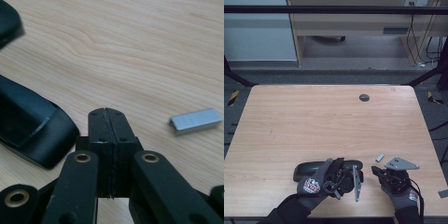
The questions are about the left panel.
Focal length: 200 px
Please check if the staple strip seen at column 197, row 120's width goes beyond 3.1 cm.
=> No
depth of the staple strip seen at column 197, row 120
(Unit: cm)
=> About 15.0 cm
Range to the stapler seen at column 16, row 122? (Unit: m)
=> About 0.159 m
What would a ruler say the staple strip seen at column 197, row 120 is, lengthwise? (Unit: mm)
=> About 37 mm
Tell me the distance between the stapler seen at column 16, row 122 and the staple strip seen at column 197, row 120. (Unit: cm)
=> About 13.8 cm
